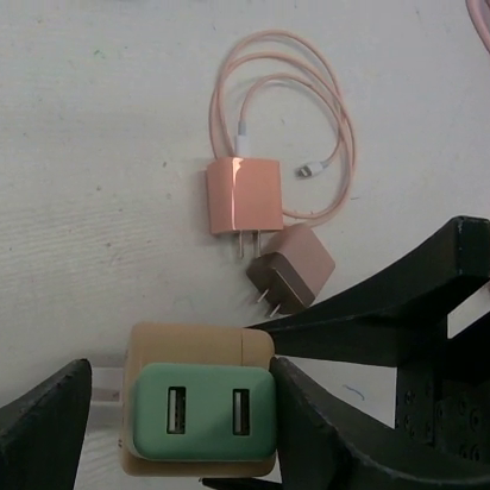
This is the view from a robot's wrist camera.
Q1. If this photo were flipped horizontally, which side of the plug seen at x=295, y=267 would the tan cube adapter appear on, left or right?
A1. right

Q2. Which would a tape measure from the camera show a bigger reading for, the plug or the tan cube adapter?
A2. the plug

Q3. To keep a tool well away from the tan cube adapter, on which side of the plug should it wait, left or right in the image?
A3. right

Q4. If fog creeps into the image from the top edge, which of the tan cube adapter or the plug is swallowed first?
A4. the plug

